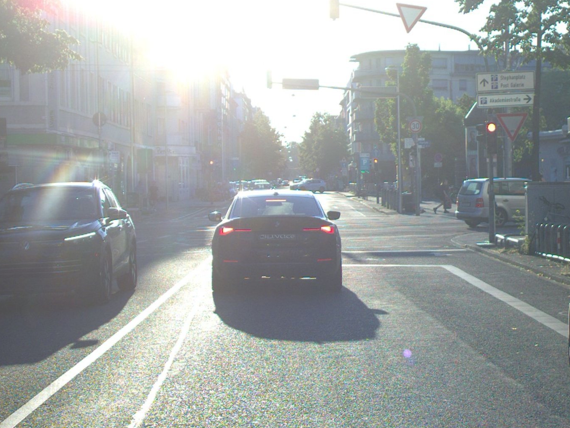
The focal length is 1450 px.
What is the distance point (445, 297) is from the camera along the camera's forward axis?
19.7m

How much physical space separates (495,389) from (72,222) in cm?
969

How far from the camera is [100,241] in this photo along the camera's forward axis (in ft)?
62.3

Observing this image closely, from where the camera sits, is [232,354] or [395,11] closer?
[232,354]

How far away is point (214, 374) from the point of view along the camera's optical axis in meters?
11.6

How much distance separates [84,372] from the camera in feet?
38.8

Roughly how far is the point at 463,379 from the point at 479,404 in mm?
1213

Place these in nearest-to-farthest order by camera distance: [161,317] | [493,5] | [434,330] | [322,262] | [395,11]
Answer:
[434,330], [161,317], [322,262], [493,5], [395,11]

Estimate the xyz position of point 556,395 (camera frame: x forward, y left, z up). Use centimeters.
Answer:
(1070, -202, -133)

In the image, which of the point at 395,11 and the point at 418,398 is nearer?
the point at 418,398

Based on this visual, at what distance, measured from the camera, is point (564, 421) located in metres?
9.47

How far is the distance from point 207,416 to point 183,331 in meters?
5.83

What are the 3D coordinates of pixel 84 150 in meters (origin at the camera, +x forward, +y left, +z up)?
(63.87, 8.81, 2.77)

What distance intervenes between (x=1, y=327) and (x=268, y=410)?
7.39 m

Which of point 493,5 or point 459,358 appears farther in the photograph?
point 493,5

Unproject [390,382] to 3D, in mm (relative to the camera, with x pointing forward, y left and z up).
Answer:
(11224, -820, -1297)

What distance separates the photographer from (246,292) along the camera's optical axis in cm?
2036

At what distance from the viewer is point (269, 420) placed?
932cm

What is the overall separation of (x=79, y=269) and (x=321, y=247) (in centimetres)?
336

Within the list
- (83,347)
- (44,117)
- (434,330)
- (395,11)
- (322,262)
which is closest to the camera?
(83,347)

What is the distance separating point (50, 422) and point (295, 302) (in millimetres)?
9620

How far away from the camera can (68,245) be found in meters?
18.5

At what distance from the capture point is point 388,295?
1986 cm
